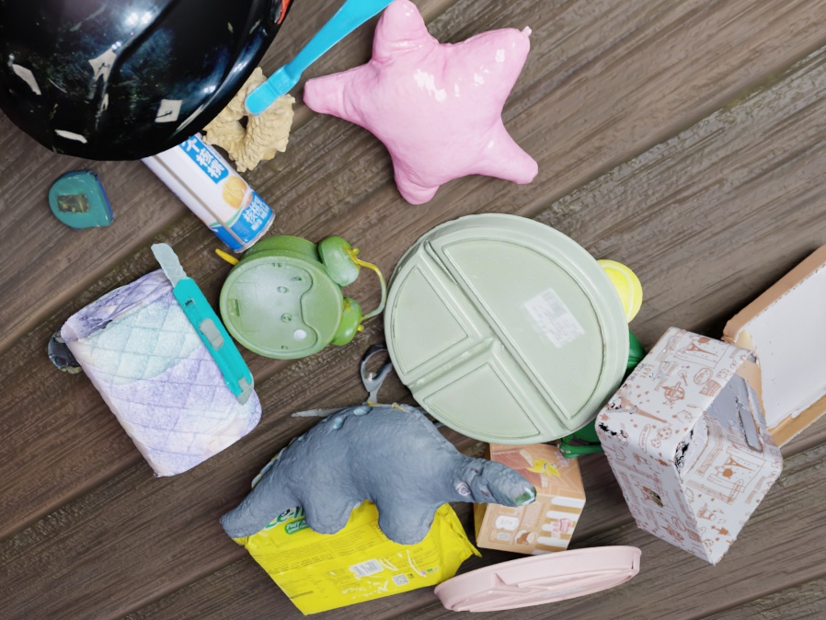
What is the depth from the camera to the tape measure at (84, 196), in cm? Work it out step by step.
Edge pixels: (48, 199), (108, 199)
Actual size across the line of sight ≈ 5.7 cm
Size in pixels = 108 - 48 = 60 px
Focal length ≈ 840 px
Distance = focal length × actual size / size in pixels = 840 × 5.7 / 60 = 79.8 cm
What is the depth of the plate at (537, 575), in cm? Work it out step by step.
Edge pixels: (438, 598), (640, 561)
Actual size across the line of sight ≈ 22.8 cm
Size in pixels = √((640 - 438)² + (598 - 561)²) = 205 px
Distance = focal length × actual size / size in pixels = 840 × 22.8 / 205 = 93.4 cm
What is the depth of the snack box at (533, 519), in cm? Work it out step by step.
Edge pixels: (473, 505), (584, 505)
Actual size across the line of sight ≈ 12.0 cm
Size in pixels = 584 - 473 = 111 px
Distance = focal length × actual size / size in pixels = 840 × 12.0 / 111 = 90.8 cm
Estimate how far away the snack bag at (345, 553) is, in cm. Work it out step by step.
Edge pixels: (263, 568), (461, 523)
Actual size across the line of sight ≈ 23.0 cm
Size in pixels = √((461 - 263)² + (568 - 523)²) = 203 px
Distance = focal length × actual size / size in pixels = 840 × 23.0 / 203 = 95.2 cm
